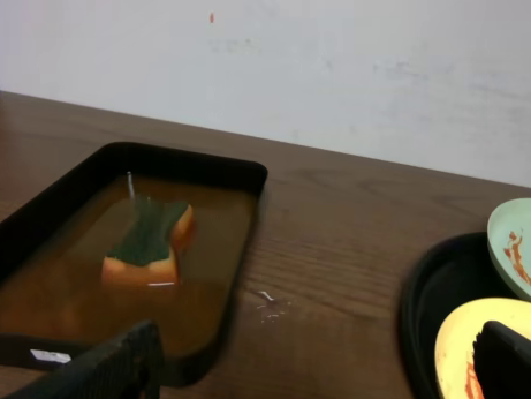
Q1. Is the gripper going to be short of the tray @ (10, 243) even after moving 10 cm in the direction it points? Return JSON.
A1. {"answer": true}

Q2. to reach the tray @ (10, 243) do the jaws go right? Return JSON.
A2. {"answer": false}

